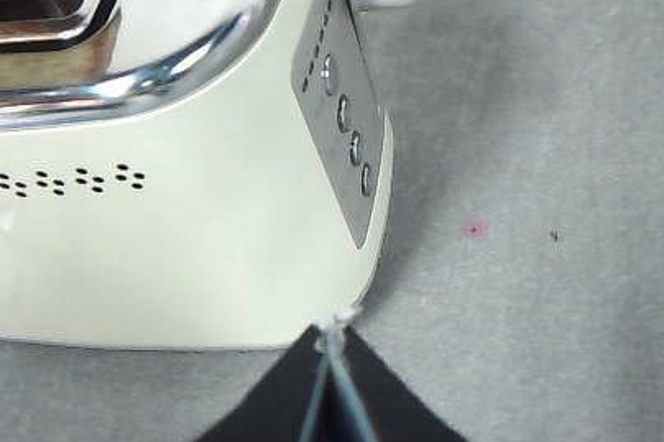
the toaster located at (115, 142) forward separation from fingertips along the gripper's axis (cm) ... 8.6
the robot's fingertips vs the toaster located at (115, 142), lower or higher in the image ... lower
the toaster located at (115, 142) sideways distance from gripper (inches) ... left: 2.5
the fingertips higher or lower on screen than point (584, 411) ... higher
